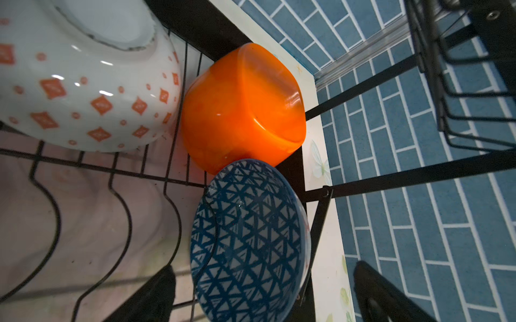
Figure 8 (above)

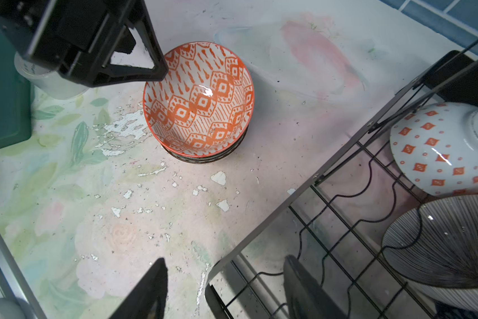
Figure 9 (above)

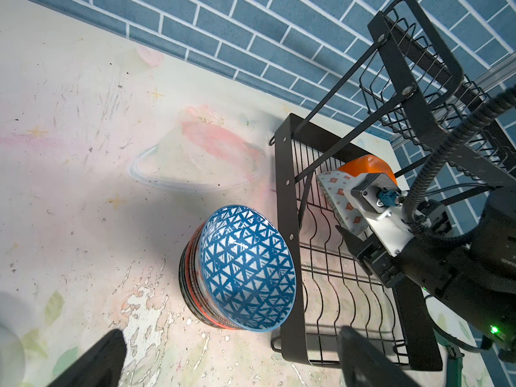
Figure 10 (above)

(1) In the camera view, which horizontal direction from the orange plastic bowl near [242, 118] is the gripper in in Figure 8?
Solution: Right
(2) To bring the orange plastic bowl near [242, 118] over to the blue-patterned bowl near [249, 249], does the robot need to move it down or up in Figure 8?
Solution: Down
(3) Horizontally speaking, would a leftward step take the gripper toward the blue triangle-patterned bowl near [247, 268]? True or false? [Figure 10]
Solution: False
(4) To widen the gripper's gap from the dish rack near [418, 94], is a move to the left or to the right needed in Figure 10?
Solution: Left
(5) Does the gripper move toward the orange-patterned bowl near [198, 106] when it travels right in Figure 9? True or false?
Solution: False
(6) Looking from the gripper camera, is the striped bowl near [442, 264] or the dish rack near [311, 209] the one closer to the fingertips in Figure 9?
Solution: The dish rack
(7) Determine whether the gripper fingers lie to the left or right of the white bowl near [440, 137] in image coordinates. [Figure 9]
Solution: Left
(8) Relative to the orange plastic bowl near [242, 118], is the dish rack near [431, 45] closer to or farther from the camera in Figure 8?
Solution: Closer
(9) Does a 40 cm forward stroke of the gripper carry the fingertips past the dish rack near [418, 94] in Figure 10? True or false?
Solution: True
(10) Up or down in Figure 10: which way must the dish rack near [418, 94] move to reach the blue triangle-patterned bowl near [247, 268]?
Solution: Down
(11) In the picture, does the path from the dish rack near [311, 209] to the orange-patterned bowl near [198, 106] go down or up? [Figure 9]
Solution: Up
